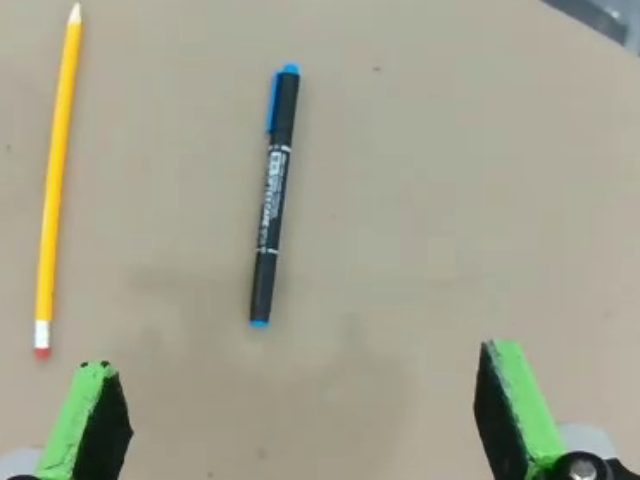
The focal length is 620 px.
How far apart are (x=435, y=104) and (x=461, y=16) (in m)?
0.06

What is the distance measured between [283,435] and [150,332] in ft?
0.26

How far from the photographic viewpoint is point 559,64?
14.17 inches

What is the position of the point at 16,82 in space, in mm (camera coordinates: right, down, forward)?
(-153, -80, 284)

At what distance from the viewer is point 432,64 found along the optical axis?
1.109ft

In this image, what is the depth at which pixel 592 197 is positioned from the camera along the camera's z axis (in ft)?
1.15

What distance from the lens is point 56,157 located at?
0.28m

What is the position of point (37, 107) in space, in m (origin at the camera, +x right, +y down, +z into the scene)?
(-0.141, -0.065, 0.285)

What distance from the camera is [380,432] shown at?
0.990 ft

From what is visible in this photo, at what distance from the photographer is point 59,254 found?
278 mm

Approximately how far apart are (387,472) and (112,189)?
195mm

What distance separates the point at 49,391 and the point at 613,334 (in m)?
0.31

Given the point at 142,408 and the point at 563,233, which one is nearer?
the point at 142,408

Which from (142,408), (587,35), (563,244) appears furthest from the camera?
(587,35)

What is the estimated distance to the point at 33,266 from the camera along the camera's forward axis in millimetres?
274

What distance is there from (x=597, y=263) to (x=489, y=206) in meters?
0.08

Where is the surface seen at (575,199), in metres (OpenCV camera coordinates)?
(0.150, -0.023, 0.347)

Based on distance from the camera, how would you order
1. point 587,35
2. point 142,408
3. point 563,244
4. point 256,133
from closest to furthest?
1. point 142,408
2. point 256,133
3. point 563,244
4. point 587,35

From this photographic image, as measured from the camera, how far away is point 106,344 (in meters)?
0.28

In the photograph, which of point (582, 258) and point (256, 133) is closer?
point (256, 133)

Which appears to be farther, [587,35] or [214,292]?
[587,35]

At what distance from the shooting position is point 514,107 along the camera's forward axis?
346mm

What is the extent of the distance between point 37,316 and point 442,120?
23.2 cm
